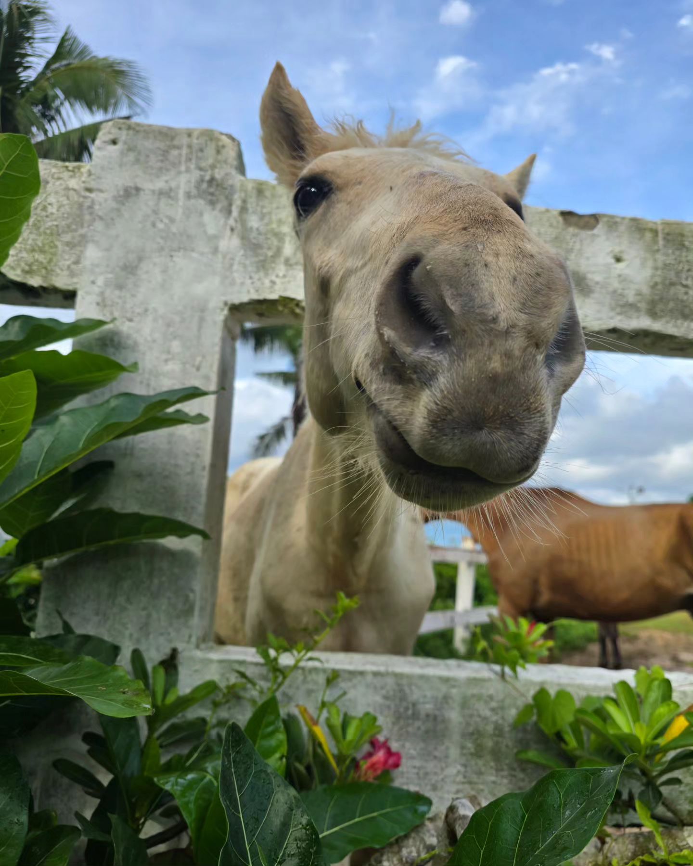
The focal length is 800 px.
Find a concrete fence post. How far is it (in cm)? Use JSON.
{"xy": [173, 347], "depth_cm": 100.8}
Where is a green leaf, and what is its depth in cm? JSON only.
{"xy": [96, 532], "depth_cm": 86.6}
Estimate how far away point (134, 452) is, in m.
0.98
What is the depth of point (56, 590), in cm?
94.5
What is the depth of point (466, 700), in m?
0.92
